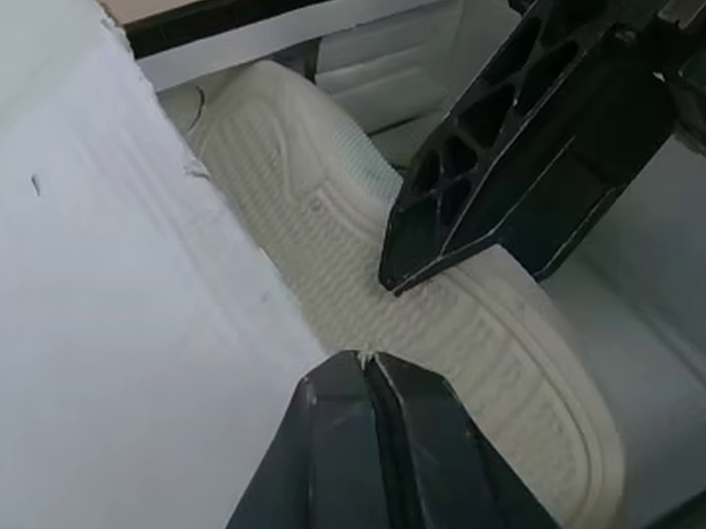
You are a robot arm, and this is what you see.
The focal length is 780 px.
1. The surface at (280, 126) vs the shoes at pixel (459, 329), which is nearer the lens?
the shoes at pixel (459, 329)
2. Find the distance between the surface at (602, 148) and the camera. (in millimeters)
I'd say 156 millimeters.
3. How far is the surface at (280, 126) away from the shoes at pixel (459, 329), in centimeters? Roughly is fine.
About 7 centimeters apart.
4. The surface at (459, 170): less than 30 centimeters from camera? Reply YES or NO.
YES.
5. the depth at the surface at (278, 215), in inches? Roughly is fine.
Roughly 7 inches from the viewpoint.
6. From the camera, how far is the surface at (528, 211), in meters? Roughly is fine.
It's roughly 0.16 meters from the lens.
